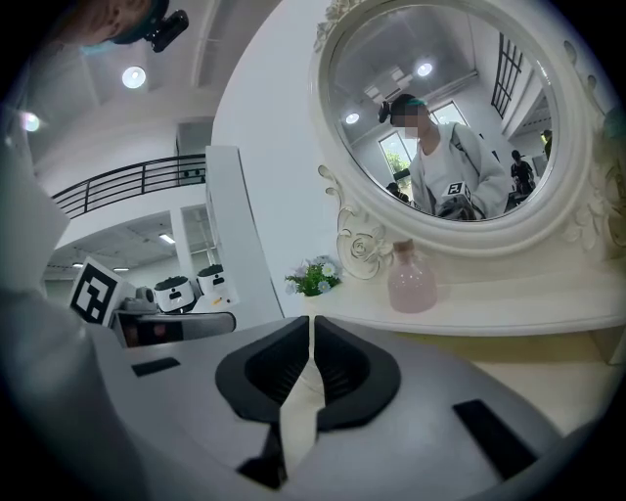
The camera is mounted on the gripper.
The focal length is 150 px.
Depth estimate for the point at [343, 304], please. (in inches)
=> 11.2 inches
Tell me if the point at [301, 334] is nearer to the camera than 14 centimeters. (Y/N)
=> Y
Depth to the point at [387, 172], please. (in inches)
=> 10.2 inches
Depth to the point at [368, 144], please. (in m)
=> 0.268 meters
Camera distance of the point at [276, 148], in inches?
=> 21.7 inches
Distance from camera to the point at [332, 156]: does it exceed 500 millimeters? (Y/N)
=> N
